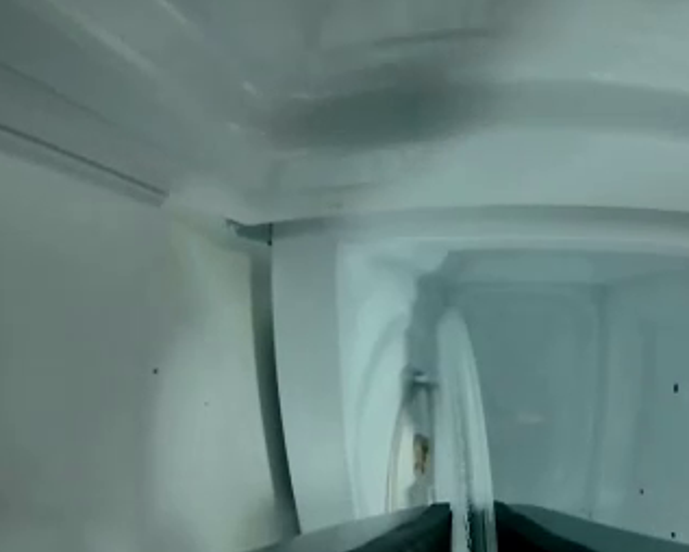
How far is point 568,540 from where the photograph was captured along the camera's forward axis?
4.6cm

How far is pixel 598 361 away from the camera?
0.715 ft

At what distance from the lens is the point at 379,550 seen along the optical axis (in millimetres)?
59

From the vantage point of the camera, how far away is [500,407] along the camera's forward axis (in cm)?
25.1

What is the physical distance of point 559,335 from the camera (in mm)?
235

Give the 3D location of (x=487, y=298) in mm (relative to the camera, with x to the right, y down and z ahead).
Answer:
(120, 17, 260)

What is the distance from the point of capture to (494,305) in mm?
257

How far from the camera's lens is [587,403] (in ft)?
0.72

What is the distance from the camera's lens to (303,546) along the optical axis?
0.07 m

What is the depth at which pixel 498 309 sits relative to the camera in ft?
0.84
